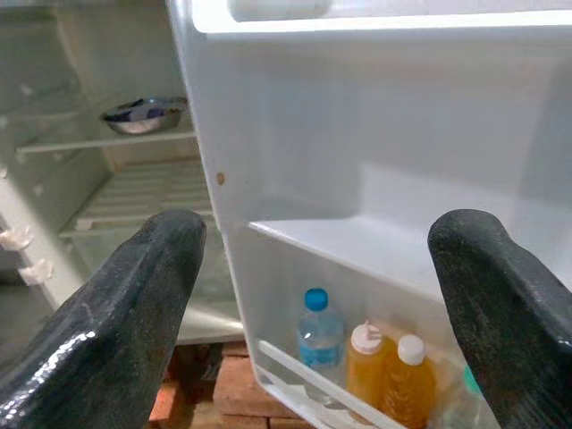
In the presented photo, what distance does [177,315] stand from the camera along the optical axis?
8.3 centimetres

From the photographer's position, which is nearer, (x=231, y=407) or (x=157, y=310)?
(x=157, y=310)

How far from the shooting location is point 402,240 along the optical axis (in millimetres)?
362

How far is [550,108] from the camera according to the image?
24.3cm

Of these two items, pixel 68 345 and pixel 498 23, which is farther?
pixel 498 23

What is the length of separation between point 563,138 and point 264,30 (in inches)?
8.98

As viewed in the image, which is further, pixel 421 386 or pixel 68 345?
pixel 421 386

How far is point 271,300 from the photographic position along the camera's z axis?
0.514 meters

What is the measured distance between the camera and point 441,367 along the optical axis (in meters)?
0.419

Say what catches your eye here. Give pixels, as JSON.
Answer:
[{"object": "blue-capped water bottle", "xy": [318, 336]}]

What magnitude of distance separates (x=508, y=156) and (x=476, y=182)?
32mm

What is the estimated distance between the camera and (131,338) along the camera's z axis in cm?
6.3

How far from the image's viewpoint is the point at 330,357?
0.491m

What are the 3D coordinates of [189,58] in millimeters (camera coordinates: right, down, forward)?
(-85, -137, 325)

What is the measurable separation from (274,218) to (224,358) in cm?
47.6

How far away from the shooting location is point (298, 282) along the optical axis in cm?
50.6

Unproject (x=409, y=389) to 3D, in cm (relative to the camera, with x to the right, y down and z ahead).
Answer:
(15.2, 21.6, 42.8)

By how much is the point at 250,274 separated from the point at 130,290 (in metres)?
0.419
